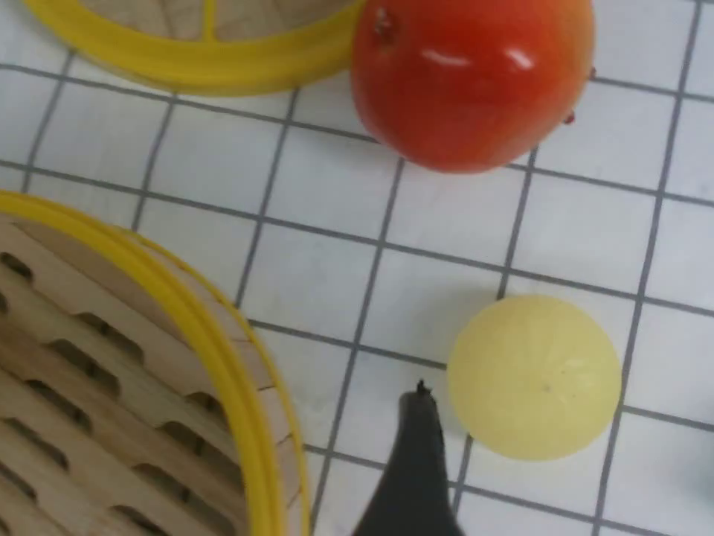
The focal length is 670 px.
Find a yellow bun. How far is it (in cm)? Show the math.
Position in the image: (535, 363)
Edge pixels: (448, 377), (620, 377)
Size in the image = 620 − 448 = 172 px
True size ≈ 5.5 cm
Distance = focal length × true size ÷ size in the image = 670 × 5.5 ÷ 172 = 21.4 cm
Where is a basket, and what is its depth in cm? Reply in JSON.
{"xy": [92, 356], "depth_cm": 23.8}
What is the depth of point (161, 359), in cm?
23.4
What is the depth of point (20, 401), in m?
0.237
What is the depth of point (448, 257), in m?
0.259
